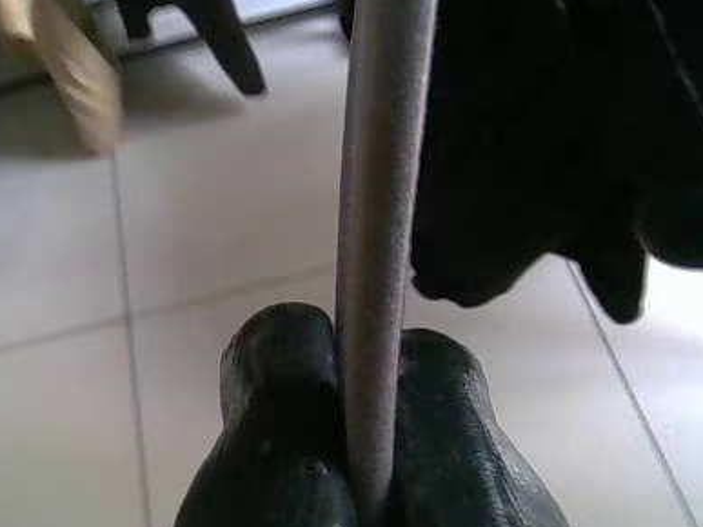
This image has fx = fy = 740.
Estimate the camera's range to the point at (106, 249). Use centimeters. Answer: 102.8 cm.
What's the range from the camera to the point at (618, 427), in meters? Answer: 0.866 m.
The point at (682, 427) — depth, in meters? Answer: 0.863 m.
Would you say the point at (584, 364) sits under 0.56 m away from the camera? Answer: No.
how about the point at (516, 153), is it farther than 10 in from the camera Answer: No.
